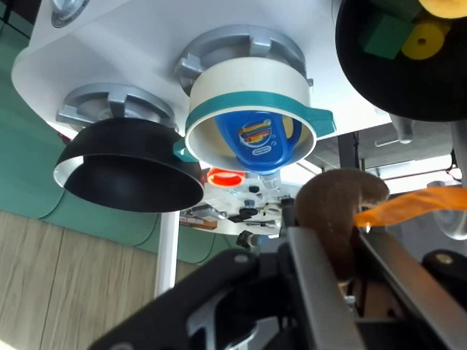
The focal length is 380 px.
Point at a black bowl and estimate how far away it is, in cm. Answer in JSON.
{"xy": [121, 170], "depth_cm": 49.4}
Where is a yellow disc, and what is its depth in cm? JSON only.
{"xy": [424, 43], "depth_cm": 33.4}
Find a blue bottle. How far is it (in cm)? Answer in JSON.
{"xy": [251, 129], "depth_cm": 33.5}
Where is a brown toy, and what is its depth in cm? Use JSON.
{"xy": [343, 190], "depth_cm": 14.1}
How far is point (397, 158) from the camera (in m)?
3.118
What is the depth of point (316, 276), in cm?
10.1
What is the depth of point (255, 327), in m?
0.129
